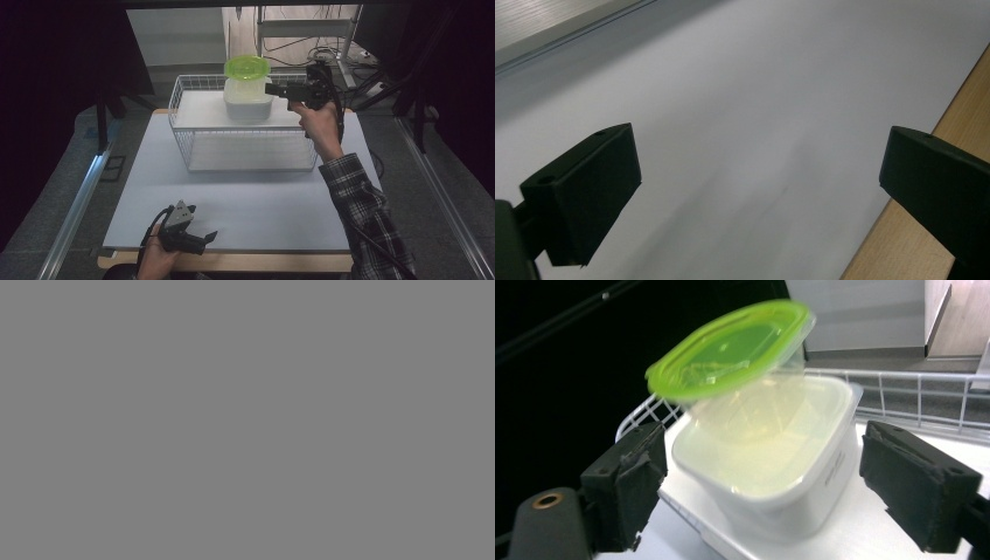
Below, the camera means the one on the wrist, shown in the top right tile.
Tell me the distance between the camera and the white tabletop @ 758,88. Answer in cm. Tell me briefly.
Approximately 17.7 centimetres.
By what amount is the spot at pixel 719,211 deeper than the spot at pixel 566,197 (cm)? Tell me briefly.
Around 6.8 centimetres deeper.
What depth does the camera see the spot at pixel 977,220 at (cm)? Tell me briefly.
Roughly 6.0 centimetres.
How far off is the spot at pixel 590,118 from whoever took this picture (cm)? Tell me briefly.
15.6 centimetres, roughly.
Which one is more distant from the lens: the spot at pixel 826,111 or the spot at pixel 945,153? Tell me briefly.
The spot at pixel 826,111 sits farther back.
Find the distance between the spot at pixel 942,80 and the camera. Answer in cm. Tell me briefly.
Roughly 19.2 centimetres.
